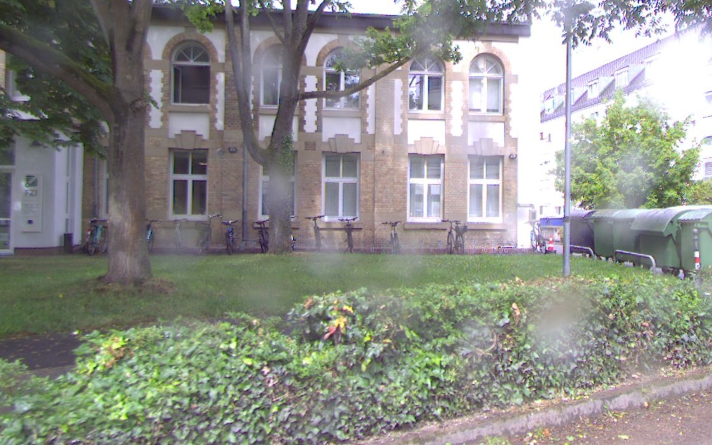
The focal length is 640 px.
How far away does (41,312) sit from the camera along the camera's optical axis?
23.1 feet

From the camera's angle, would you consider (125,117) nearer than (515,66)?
Yes

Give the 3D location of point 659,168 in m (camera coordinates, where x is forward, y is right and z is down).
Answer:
(33.97, 16.79, -2.88)

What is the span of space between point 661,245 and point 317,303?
861 cm

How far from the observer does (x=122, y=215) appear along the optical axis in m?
9.01

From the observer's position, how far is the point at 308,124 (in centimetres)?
2180

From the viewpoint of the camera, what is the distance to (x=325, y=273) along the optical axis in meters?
11.1

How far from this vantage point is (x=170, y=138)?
21696 mm

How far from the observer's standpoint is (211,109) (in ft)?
71.2

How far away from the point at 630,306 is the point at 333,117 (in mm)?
17786

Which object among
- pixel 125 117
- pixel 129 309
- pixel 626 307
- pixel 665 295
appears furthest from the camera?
pixel 125 117

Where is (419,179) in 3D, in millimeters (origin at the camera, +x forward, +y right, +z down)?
(22332, 2259, -1466)

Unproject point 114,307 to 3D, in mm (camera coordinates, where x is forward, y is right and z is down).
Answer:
(7358, -2606, 885)

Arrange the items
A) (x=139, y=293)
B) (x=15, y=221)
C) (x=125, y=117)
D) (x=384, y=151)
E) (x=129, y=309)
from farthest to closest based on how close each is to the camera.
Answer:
(x=384, y=151)
(x=15, y=221)
(x=125, y=117)
(x=139, y=293)
(x=129, y=309)

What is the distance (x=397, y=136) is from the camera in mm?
21919

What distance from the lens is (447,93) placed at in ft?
71.9

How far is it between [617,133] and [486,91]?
18784mm

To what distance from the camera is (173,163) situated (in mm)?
25013

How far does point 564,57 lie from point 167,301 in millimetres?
7203

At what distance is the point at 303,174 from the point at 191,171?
3.68 metres

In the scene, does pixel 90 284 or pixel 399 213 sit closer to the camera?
pixel 90 284

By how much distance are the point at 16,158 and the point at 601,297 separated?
62.4 feet

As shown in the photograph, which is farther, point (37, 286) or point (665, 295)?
point (37, 286)
